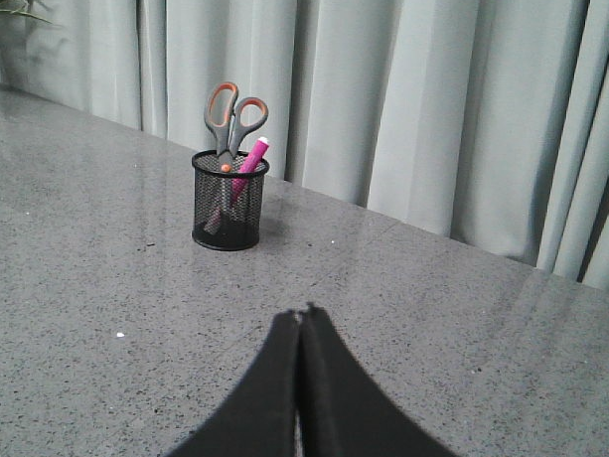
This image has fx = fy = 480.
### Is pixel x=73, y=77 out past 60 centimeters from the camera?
yes

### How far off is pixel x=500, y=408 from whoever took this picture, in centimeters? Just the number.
39.0

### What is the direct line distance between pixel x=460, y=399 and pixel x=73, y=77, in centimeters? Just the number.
101.7

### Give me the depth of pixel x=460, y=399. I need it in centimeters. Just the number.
39.3

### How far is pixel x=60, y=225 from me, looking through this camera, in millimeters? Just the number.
577

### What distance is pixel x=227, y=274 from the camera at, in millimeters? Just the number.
520

